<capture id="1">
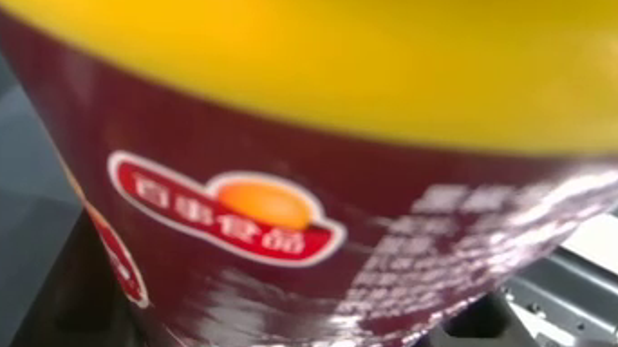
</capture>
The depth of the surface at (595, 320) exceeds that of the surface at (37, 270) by 28.0 centimetres.
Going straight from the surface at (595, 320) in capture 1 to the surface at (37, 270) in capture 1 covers 44.3 centimetres.
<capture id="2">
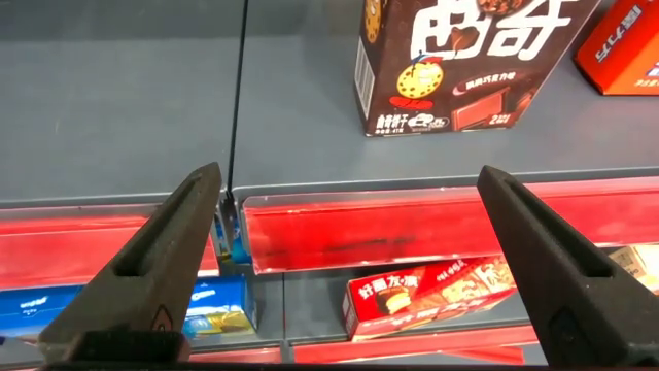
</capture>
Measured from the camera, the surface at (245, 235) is 17.0 centimetres away.
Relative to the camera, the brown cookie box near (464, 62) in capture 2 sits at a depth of 15.2 centimetres.
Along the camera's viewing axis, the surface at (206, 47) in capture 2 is 22.8 centimetres out.
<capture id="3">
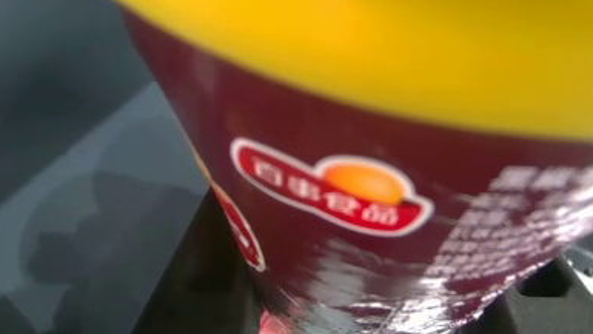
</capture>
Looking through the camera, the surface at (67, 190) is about 25.3 centimetres away.
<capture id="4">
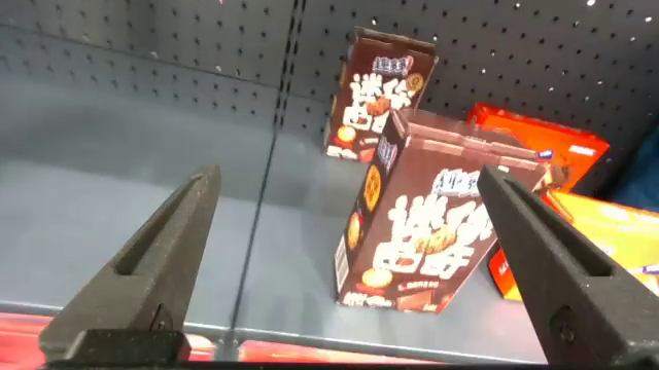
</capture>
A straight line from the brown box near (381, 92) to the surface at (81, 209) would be 30.5 centimetres long.
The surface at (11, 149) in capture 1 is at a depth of 25.1 centimetres.
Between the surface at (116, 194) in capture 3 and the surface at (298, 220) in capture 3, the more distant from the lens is the surface at (116, 194) in capture 3.
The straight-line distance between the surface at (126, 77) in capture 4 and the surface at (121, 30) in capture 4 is 5.6 centimetres.
